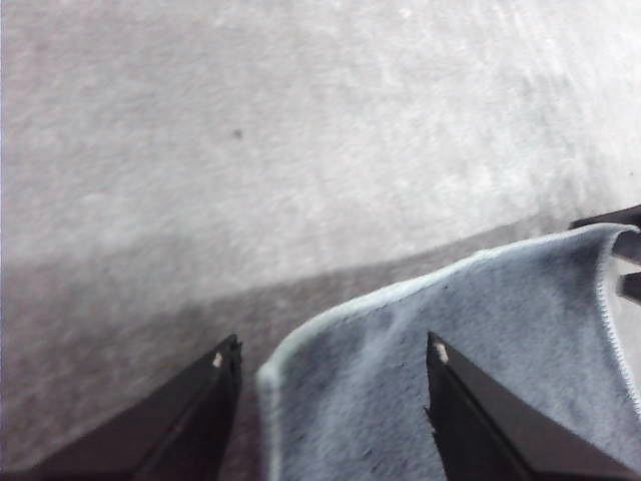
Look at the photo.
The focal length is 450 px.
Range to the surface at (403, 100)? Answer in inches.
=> Approximately 8.4 inches
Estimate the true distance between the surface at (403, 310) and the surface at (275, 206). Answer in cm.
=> Approximately 6.2 centimetres
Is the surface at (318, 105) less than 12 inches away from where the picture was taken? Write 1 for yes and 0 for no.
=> 1
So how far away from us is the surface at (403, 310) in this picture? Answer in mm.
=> Approximately 171 millimetres
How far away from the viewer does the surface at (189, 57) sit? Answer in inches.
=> Approximately 5.8 inches
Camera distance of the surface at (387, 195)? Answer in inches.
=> Approximately 7.4 inches
